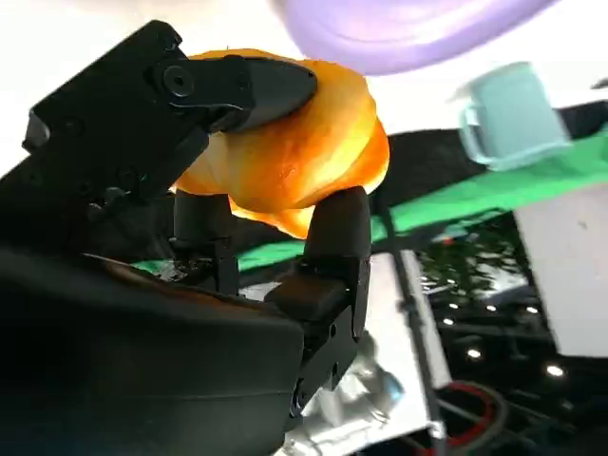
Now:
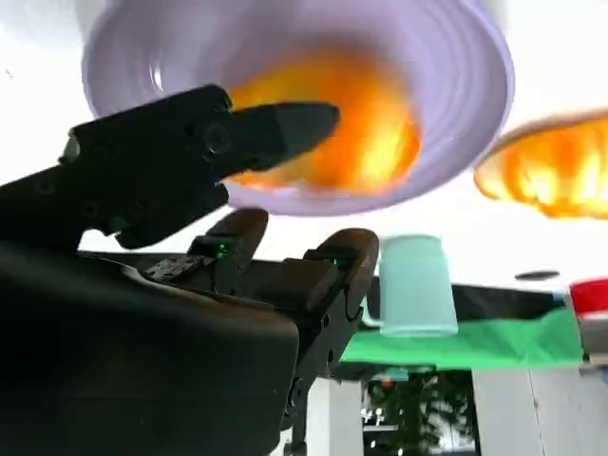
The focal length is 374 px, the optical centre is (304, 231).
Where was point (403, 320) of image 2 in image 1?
[512, 150]
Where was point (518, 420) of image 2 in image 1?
[568, 243]
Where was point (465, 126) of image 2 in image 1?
out of view
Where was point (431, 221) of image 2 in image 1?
[526, 44]
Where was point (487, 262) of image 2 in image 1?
[567, 78]
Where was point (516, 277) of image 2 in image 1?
[592, 88]
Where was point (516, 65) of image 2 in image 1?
out of view
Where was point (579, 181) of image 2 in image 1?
out of view
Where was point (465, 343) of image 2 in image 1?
[529, 176]
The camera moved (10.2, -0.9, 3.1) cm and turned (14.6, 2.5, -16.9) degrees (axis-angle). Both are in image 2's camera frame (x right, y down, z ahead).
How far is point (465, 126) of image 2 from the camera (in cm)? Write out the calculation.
Match in image 1: out of view, so can't triangulate
Depth ~ 19.4 cm
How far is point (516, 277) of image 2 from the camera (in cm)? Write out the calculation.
Match in image 1: (592, 88)
Lens distortion: small
Without the rotation = (592, 88) rotated by (-14.6, -2.5, 16.9) degrees = (572, 271)
Parallax in x = 572 - 516 = 56 px
Pixels from centre = 572 - 304 = 268 px
Depth = (focal length * move right - pixels from centre * move ahead) / parallax = (374 * 10.2 - 268 * 3.1) / 56 = (3814.8 - 830.8) / 56 = 2984 / 56 = 53.3 cm
